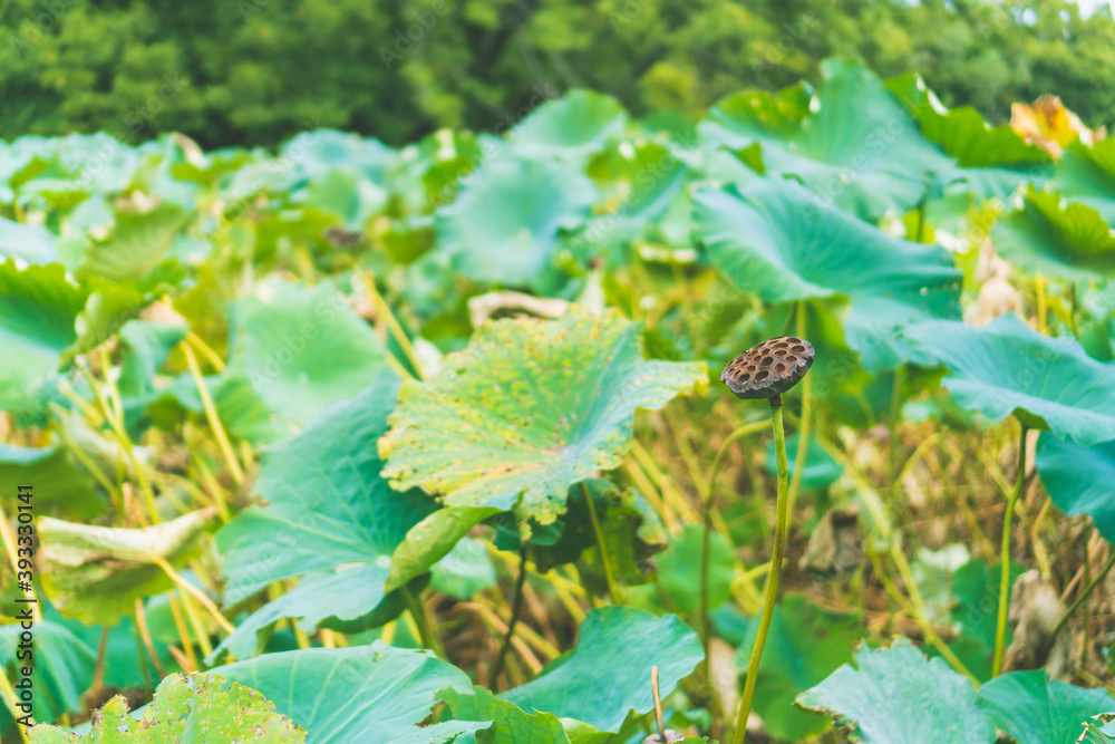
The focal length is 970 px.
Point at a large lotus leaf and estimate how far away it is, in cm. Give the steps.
Pixel: (529, 411)
Opposite edges: (384, 469), (703, 364)
Span in pixels = √((703 - 384)² + (469 - 364)²) = 336 px
Real span ≈ 42.5 cm
Depth = focal length × real span / span in pixels = 970 × 42.5 / 336 = 122.7 cm
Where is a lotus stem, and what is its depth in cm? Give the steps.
Pixel: (1007, 554)
Opposite edges: (994, 677), (1023, 425)
Span in pixels = √((1023 - 994)² + (677 - 425)²) = 254 px
Real span ≈ 31.7 cm
Depth = focal length × real span / span in pixels = 970 × 31.7 / 254 = 121.1 cm
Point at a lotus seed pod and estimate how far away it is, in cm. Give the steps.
Pixel: (768, 368)
Opposite edges: (727, 385), (812, 349)
Span in pixels = √((812 - 727)² + (385 - 349)²) = 92 px
Real span ≈ 8.9 cm
Depth = focal length × real span / span in pixels = 970 × 8.9 / 92 = 93.8 cm
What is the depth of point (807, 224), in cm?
146.8
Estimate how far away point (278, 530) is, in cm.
127.9
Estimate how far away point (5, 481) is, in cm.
143.8
